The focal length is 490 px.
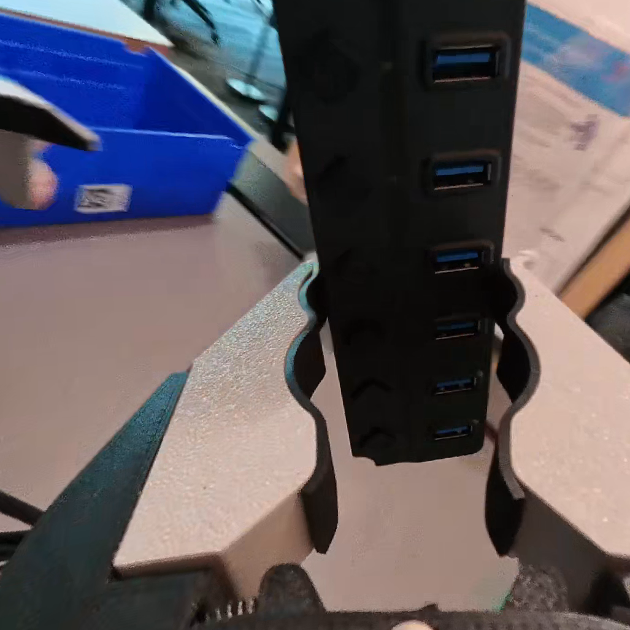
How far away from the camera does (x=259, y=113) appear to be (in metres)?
3.101

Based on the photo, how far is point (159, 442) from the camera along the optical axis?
0.084m

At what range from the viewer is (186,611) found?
0.061m

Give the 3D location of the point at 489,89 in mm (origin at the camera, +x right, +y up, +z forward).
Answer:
(35, 45, 91)

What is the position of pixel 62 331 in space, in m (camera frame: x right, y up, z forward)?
(-0.177, -0.010, 0.412)

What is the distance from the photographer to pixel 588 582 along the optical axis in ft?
0.193

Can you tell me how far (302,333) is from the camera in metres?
0.104

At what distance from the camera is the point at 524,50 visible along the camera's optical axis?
433mm

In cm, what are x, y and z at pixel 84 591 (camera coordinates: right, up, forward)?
(-2.6, -3.2, 6.6)

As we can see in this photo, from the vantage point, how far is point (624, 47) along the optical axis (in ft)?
1.282

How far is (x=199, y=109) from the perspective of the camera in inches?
23.68

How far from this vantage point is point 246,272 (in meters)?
0.548
